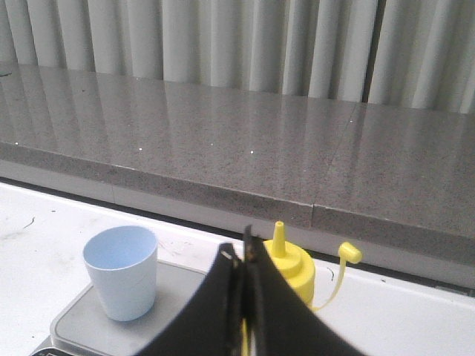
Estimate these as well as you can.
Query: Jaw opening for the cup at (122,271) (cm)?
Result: 6.7
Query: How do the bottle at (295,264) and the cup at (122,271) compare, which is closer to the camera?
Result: bottle
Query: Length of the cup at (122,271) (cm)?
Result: 10.1
